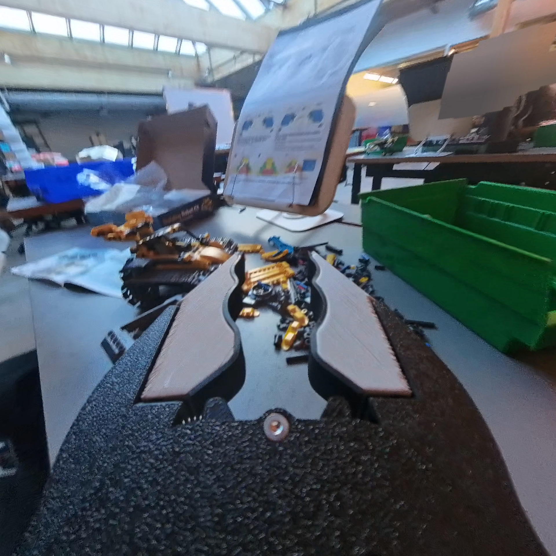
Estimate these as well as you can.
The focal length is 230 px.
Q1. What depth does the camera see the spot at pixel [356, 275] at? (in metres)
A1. 0.354 metres

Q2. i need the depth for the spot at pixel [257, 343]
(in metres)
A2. 0.260 metres

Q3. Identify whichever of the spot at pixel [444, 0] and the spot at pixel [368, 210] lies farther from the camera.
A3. the spot at pixel [444, 0]

